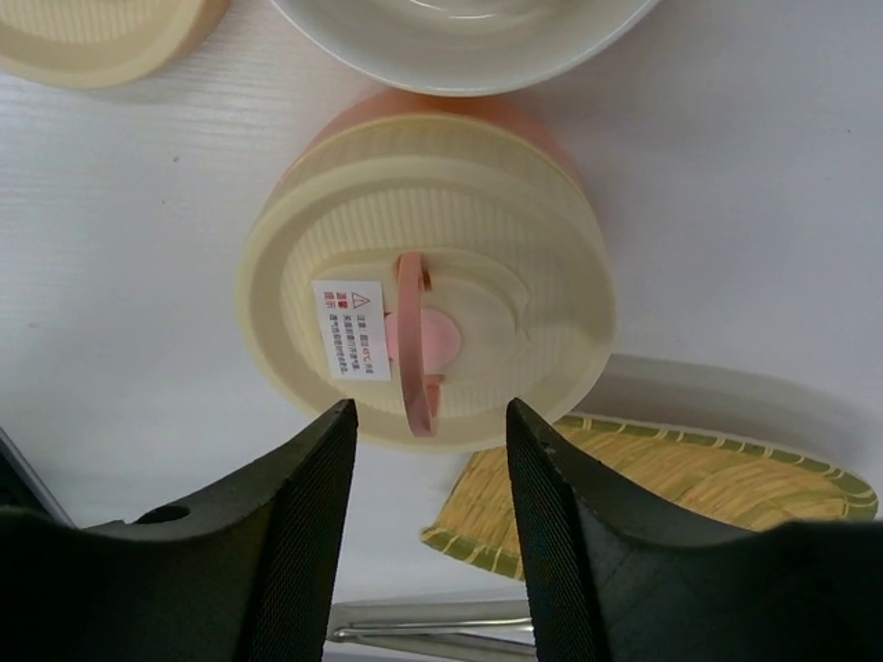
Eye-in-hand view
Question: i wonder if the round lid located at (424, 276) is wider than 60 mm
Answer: Yes

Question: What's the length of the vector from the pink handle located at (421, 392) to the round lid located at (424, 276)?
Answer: 35 mm

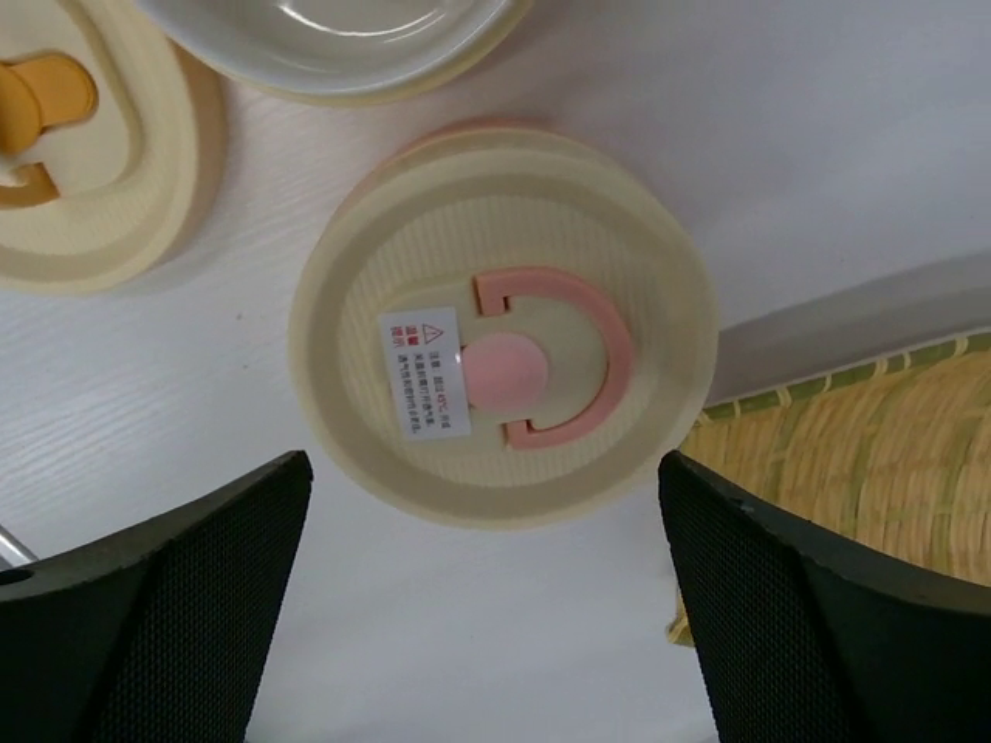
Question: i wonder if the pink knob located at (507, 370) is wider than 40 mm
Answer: No

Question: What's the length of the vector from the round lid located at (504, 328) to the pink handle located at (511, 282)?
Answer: 13 mm

